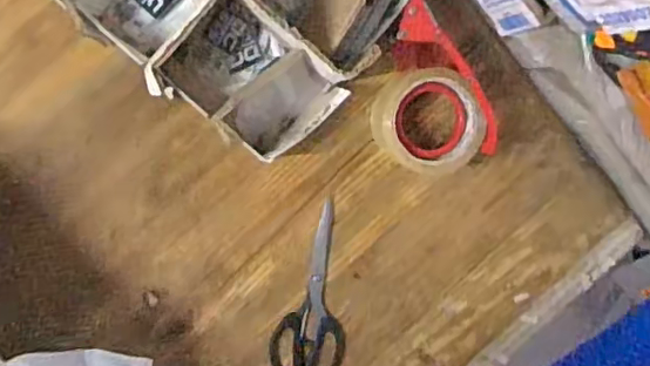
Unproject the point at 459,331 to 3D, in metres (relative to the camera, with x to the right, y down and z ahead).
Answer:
(0.147, 0.163, 0.732)

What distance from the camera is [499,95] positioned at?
27.76 inches

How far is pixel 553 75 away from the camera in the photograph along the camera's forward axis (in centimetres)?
68.7

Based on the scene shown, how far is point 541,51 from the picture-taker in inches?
26.61

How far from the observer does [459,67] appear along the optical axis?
0.638 metres

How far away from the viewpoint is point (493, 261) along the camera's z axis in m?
0.730

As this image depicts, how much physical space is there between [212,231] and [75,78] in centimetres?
20.1

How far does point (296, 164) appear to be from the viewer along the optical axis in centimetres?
67.0

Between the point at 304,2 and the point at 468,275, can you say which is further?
the point at 468,275

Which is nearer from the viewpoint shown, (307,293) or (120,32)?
(120,32)

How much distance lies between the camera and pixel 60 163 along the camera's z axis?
2.099 feet

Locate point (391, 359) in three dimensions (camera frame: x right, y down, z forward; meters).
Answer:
(0.072, 0.191, 0.724)

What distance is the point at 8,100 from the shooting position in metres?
0.627

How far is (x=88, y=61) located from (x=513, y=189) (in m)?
0.460

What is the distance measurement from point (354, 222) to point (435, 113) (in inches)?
5.62

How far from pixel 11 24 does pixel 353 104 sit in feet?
1.115

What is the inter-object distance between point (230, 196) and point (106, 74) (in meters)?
0.169

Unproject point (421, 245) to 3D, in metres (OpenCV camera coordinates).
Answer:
(0.104, 0.067, 0.716)

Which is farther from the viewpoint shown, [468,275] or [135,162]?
[468,275]

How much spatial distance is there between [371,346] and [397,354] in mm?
31

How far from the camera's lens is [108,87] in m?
0.639
